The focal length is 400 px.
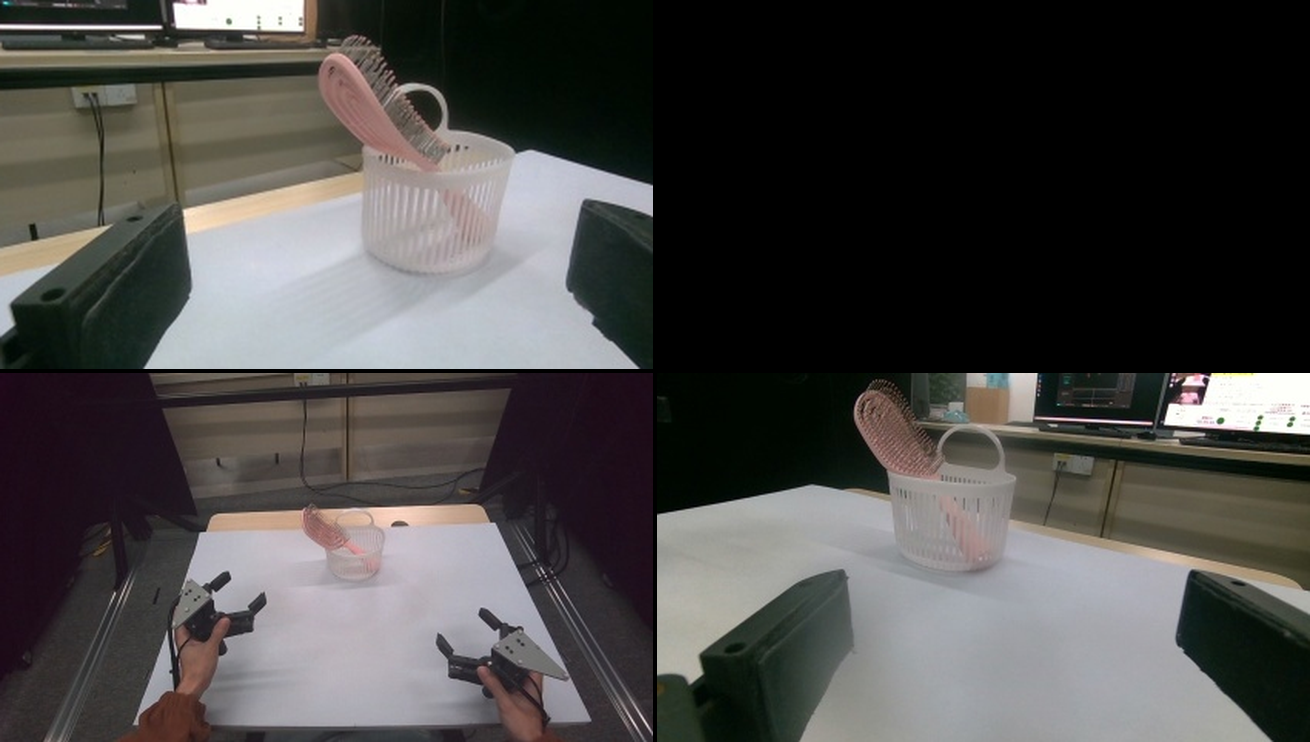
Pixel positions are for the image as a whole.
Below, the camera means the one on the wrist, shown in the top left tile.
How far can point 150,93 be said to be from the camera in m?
1.32

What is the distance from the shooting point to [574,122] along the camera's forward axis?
1224 mm

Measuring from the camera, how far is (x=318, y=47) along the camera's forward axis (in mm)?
1785

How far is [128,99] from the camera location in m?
1.27

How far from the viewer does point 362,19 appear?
2.10 metres

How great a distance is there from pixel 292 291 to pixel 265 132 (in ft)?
4.53

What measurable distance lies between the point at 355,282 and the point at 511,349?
120 millimetres

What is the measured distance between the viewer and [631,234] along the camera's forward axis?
0.07 metres

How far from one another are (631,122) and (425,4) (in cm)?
74.2

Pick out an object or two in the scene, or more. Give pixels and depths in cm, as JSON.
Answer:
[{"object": "pink hairbrush", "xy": [381, 108], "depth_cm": 25.2}, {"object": "white slotted plastic basket", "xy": [433, 199], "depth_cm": 29.4}]

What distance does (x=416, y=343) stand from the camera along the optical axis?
0.850 ft

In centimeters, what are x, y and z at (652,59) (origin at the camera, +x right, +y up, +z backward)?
(84.7, 32.4, -102.0)

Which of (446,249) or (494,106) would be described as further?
(494,106)

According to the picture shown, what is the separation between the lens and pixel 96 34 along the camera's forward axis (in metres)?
1.48

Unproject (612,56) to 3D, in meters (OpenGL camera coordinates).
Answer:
(0.805, 0.360, -1.105)

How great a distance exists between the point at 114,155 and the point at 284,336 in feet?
4.12

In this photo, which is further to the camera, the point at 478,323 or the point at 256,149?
the point at 256,149

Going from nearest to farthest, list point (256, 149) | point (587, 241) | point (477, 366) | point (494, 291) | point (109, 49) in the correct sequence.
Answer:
point (587, 241) < point (477, 366) < point (494, 291) < point (109, 49) < point (256, 149)
